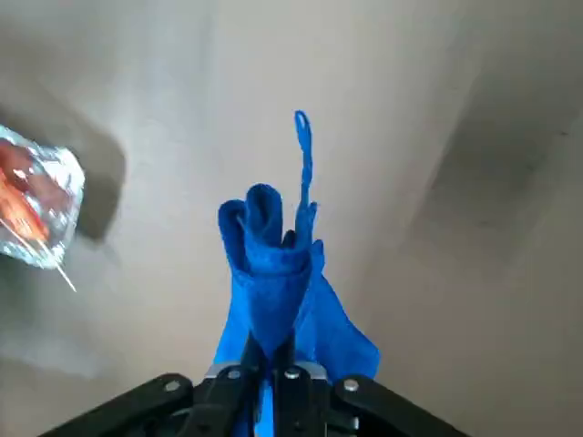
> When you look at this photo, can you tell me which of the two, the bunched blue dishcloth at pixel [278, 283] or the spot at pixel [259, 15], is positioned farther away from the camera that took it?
the spot at pixel [259, 15]
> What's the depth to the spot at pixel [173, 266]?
18.3 inches
